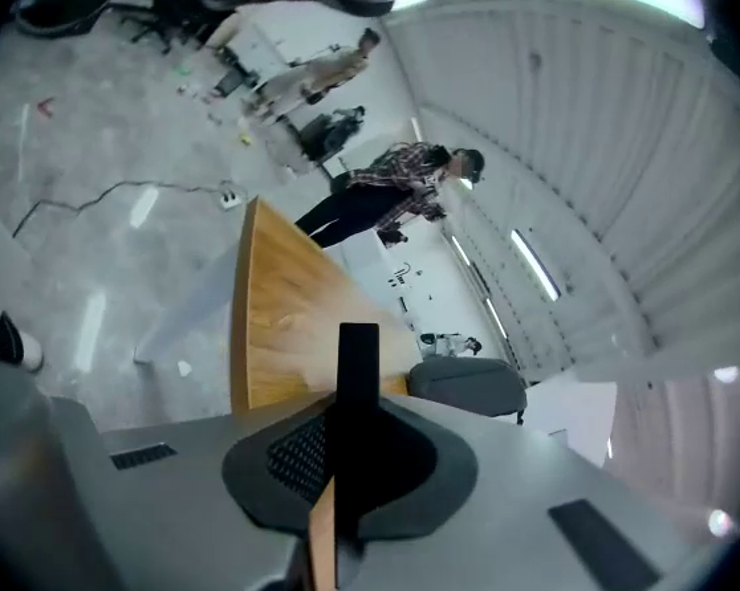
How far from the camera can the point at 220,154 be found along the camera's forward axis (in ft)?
3.663

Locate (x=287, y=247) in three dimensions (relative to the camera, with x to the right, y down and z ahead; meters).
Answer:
(-0.105, -0.061, 0.237)

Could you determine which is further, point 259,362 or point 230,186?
point 230,186

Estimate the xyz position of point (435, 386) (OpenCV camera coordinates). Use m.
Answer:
(0.163, 0.223, 0.463)

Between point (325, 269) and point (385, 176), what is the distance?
3.507 ft

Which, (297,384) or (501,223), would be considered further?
(501,223)

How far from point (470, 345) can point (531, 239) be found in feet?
6.869

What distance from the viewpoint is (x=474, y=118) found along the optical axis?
2.350m

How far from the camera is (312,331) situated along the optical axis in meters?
0.223

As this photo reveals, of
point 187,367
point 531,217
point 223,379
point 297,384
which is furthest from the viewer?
point 531,217

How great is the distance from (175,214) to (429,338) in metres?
3.958

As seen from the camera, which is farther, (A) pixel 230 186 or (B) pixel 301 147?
(B) pixel 301 147

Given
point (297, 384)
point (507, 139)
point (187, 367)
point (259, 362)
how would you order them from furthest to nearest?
point (507, 139), point (187, 367), point (297, 384), point (259, 362)

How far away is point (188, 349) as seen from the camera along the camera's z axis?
0.591 m

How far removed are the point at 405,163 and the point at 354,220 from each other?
0.490 meters

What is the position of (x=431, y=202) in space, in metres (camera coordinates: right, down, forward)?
(0.370, -0.549, 1.103)

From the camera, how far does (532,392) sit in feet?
8.114

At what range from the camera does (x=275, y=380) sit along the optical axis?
5.62 inches

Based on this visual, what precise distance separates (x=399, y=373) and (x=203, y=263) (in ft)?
3.367

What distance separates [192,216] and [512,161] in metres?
3.512

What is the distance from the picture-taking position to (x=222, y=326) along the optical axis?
776 millimetres

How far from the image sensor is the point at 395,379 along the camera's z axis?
0.449m

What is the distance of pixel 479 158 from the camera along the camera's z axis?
1022 millimetres
